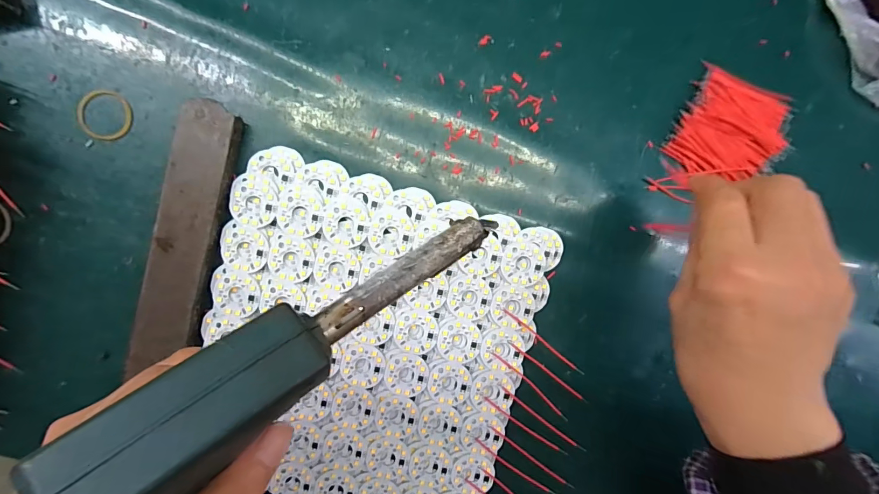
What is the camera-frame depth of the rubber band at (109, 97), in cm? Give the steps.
Edge pixels: (75, 115), (134, 115)
Actual size across the line of sight ≈ 3.9 cm
Size in the image = 134 - 75 = 59 px
Focal length ≈ 420 px
Distance from the camera = focal length * actual size / size in the image = 420 * 3.9 / 59 = 27.8 cm
